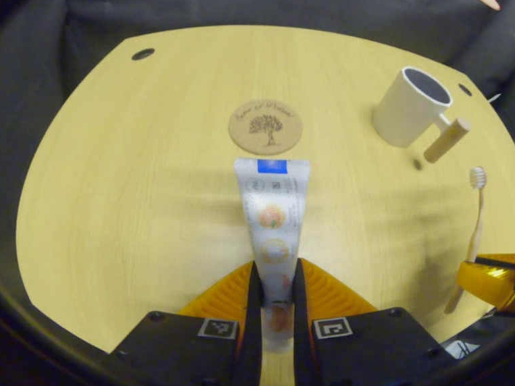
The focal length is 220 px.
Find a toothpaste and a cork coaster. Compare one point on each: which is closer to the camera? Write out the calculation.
Toothpaste: at (272, 179), depth ≈ 9.7 cm
Cork coaster: at (278, 131), depth ≈ 27.8 cm
Comparison: 9.7 < 27.8
Answer: toothpaste
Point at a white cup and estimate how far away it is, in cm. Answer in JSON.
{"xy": [416, 102], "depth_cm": 22.1}
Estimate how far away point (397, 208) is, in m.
0.242
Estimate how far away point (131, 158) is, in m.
0.240
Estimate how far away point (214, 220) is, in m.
0.213
